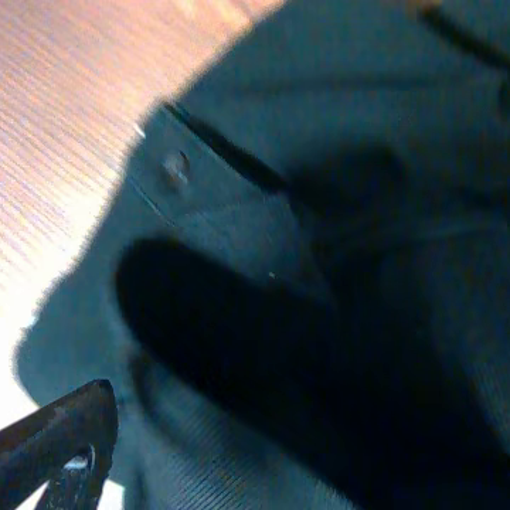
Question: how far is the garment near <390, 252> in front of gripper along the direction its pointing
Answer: approximately 1.7 inches

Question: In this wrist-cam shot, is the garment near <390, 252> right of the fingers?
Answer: yes

